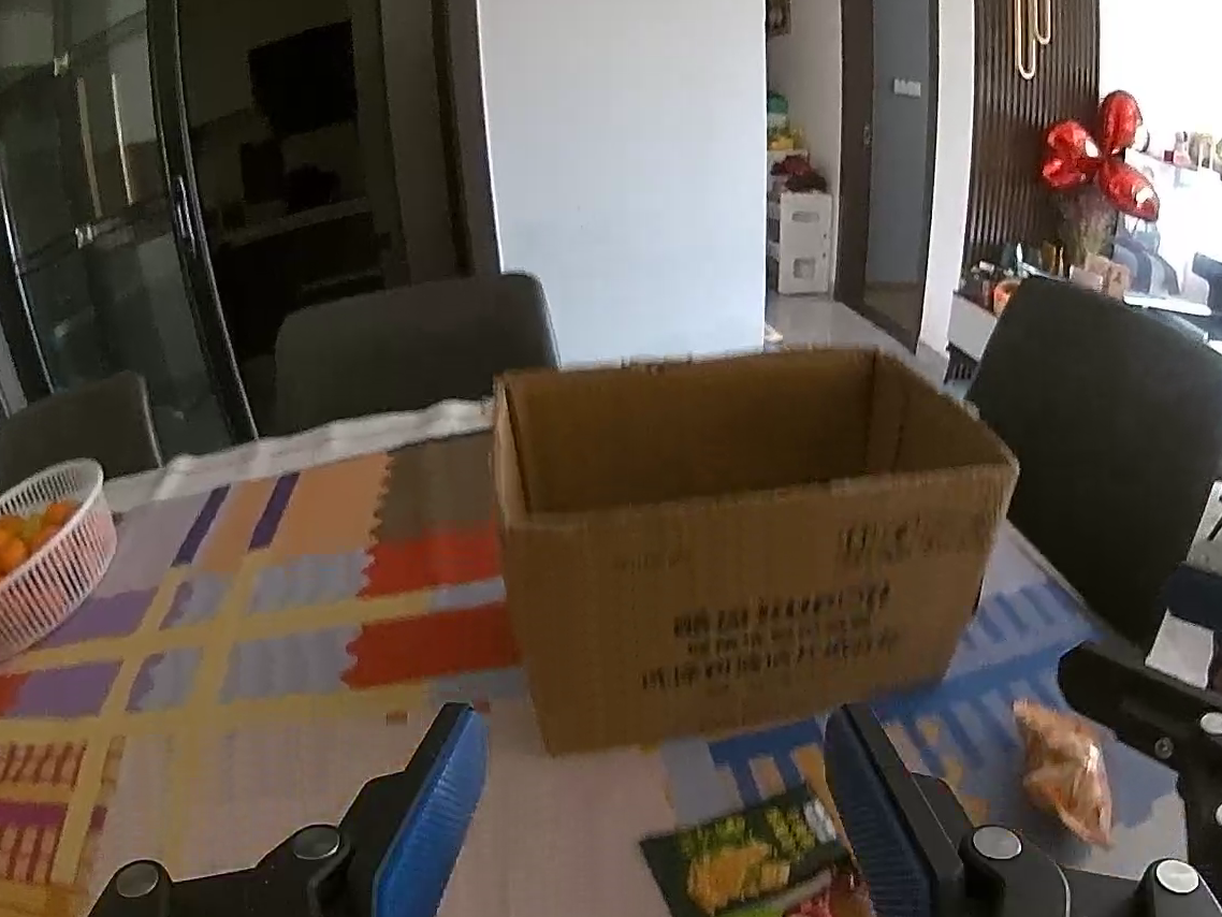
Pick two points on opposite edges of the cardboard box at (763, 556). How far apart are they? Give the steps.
Real span ≈ 20.3 cm
Opposite edges: (744, 357), (780, 718)
Span in the image = √((780 - 744)² + (718 - 357)²) = 363 px
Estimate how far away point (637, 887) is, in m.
0.273
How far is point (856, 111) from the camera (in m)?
2.812
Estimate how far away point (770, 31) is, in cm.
326.0
